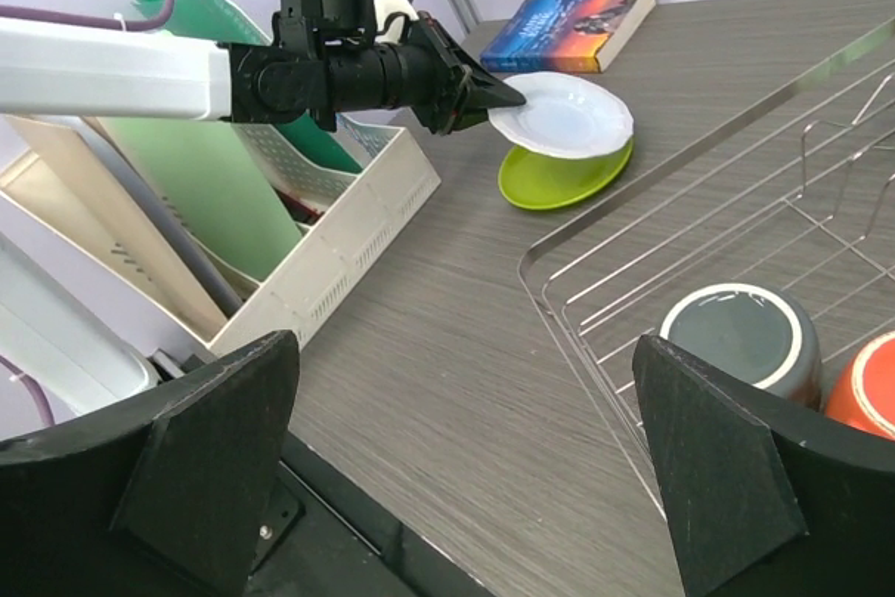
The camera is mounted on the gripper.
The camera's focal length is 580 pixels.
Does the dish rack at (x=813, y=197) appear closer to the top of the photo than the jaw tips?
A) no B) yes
B)
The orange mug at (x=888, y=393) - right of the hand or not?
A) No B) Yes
B)
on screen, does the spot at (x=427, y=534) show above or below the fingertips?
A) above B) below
B)
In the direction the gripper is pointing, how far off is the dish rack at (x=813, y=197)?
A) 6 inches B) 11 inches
B)
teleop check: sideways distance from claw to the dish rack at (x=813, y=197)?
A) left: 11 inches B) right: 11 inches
B)
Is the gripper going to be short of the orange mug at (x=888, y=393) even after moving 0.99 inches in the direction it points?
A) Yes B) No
A)
